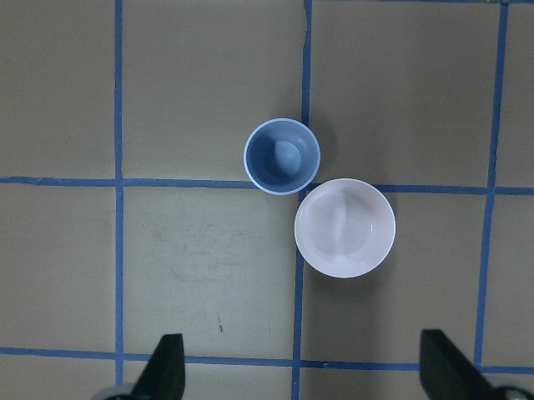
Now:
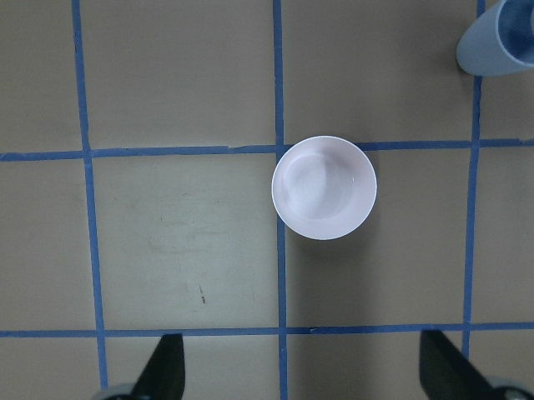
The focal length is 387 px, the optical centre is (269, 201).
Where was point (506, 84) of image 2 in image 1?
[523, 136]
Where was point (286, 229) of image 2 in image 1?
[305, 265]
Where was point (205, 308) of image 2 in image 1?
[222, 337]
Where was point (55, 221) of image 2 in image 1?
[84, 245]
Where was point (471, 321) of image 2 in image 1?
[482, 363]
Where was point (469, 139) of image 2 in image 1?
[485, 186]
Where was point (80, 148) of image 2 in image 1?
[113, 177]
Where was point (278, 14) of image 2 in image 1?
[307, 61]
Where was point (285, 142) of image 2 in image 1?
[309, 181]
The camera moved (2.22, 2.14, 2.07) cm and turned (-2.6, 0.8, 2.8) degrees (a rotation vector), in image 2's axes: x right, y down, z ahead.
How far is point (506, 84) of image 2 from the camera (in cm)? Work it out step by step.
In image 1: (523, 136)
Lens distortion: small
Without the rotation = (523, 136) rotated by (2.6, -0.8, -2.8) degrees = (514, 106)
Shift in y = 106 - 84 = 22 px
Pixels from centre = 106 - 201 = -95 px
Depth = (focal length * move down - pixels from centre * move ahead) / shift = (387 * 2.14 - (-95) * 2.07) / 22 = (828.18 - (-196.65)) / 22 = 1024.83 / 22 = 46.6 cm
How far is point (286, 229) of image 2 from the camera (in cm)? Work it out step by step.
In image 1: (305, 265)
Lens distortion: small
Without the rotation = (305, 265) rotated by (2.6, -0.8, -2.8) degrees = (302, 245)
Shift in x = 302 - 286 = 16 px
Pixels from centre = 302 - 269 = 33 px
Depth = (focal length * move right - pixels from centre * move ahead) / shift = (387 * 2.22 - 33 * 2.07) / 16 = (859.14 - 68.31) / 16 = 790.83 / 16 = 49.4 cm
